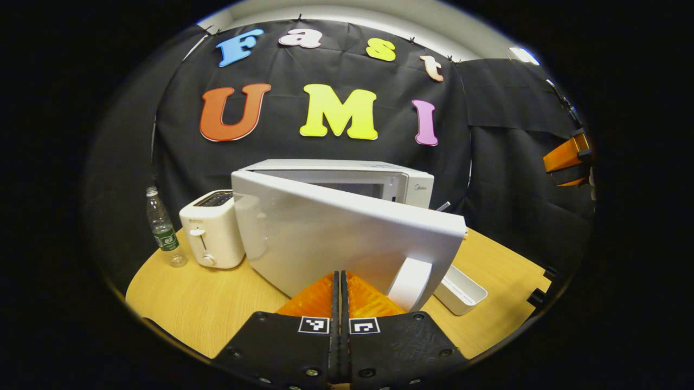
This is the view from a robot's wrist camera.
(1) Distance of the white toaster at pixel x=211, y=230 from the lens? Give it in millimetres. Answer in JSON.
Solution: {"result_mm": 254}
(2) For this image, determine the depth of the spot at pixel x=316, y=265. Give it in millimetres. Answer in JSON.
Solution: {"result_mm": 170}
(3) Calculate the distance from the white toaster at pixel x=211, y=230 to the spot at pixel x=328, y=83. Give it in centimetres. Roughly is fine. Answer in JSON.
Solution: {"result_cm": 76}
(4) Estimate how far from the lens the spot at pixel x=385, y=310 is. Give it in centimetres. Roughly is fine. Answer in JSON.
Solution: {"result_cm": 8}
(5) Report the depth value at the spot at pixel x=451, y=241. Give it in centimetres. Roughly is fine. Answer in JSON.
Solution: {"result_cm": 10}
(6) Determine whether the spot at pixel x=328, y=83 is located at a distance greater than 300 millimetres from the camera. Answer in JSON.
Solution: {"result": true}
